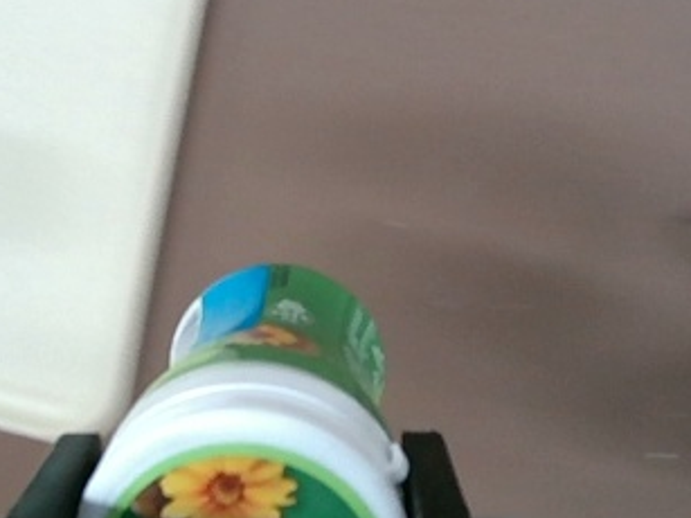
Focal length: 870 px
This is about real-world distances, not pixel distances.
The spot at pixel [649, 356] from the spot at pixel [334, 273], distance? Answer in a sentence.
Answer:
From the spot at pixel [649, 356] to the spot at pixel [334, 273] it is 0.153 metres.
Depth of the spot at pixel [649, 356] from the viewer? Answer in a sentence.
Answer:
The estimated depth of the spot at pixel [649, 356] from the camera is 0.420 metres.
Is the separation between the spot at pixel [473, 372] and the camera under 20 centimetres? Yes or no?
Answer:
no
